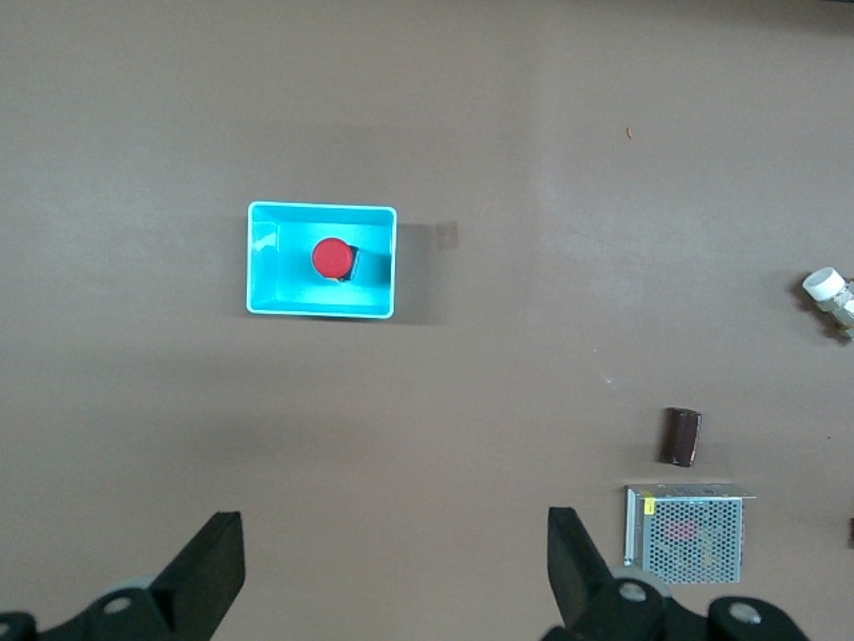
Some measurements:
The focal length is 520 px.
Prompt: Tell me the horizontal and vertical moves to align the end effector with the red button. Reply in plain English.
Response: For a straight-on approach to the red button, shift the end effector 8.3 centimeters to the left and 9.6 centimeters up.

Prompt: In the approach direction, what's the distance between the fingertips and the red button? Reply in plain English.
Response: Counting only the direction the gripper points, the red button is ahead of the jaw tips by 33.6 centimeters.

